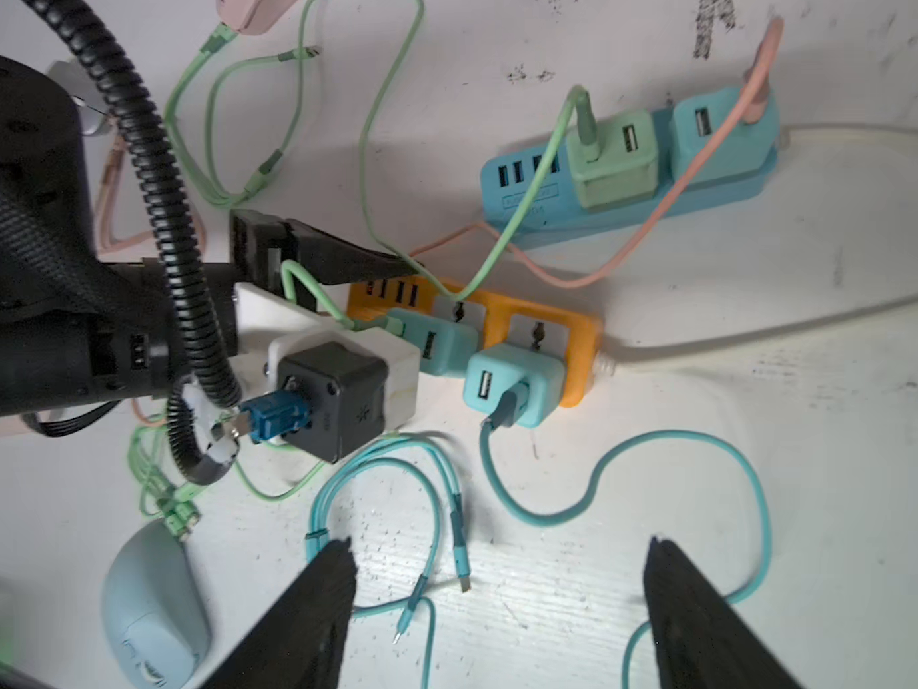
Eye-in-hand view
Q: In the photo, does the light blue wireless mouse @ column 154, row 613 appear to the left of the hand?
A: Yes
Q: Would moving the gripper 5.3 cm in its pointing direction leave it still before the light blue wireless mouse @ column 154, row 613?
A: Yes
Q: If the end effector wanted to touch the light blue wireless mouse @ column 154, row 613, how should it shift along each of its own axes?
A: Left 24.2 cm; down 22.9 cm; forward 12.5 cm
